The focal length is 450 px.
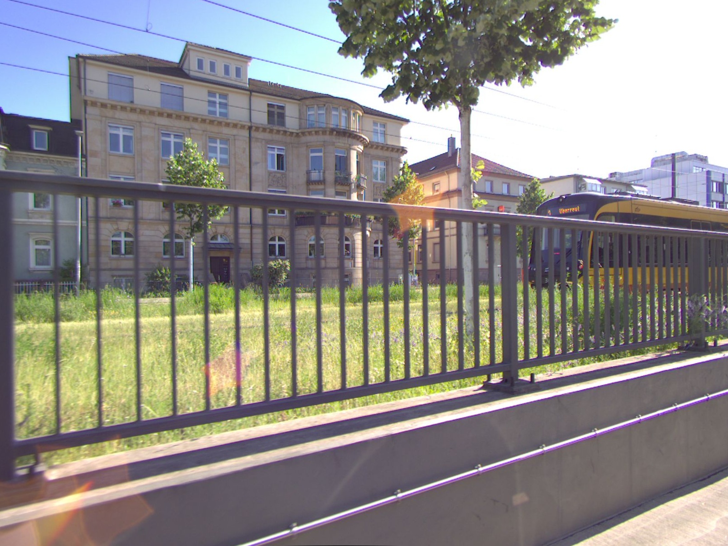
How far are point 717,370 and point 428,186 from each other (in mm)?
50948

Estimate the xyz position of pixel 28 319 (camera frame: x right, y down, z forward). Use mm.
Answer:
(-7983, 1060, 10305)

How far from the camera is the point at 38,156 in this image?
2947 cm

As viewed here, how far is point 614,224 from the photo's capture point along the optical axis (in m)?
3.35

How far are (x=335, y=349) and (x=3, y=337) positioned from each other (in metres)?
4.02

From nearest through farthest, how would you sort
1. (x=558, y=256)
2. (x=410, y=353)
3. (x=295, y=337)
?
(x=558, y=256) → (x=410, y=353) → (x=295, y=337)

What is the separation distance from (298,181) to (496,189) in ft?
83.3

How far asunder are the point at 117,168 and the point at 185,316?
27088 mm

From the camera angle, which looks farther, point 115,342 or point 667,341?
point 115,342

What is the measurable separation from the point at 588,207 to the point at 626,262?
10.9m

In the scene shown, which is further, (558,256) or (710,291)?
(710,291)

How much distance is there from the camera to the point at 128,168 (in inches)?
1280

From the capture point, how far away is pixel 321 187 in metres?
39.5

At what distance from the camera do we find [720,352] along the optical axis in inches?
151

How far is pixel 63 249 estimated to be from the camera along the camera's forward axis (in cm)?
3026

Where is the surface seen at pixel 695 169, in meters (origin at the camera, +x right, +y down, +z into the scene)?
(58.03, -17.55, 81.51)

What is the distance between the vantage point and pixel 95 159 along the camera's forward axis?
103ft

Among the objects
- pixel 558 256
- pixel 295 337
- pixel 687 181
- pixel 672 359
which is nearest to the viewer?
pixel 558 256

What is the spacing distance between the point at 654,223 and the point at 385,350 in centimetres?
282

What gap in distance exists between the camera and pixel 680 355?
11.9 feet

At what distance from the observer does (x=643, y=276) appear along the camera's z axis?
371 cm

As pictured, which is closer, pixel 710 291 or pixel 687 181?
pixel 710 291

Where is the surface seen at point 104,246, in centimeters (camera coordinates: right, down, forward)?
(-1878, -183, 3156)
